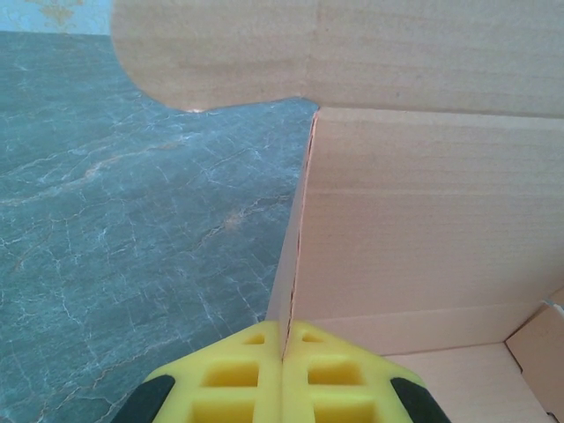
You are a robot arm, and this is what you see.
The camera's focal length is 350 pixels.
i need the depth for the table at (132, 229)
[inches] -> roughly 8.7 inches
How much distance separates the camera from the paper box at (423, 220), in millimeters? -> roughly 100 millimeters
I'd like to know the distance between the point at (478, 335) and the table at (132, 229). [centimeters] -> roughly 20.4 centimeters
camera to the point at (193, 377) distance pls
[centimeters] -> roughly 6.4 centimeters
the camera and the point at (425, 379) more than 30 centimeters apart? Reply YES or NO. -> NO
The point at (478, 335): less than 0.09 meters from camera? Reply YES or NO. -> NO
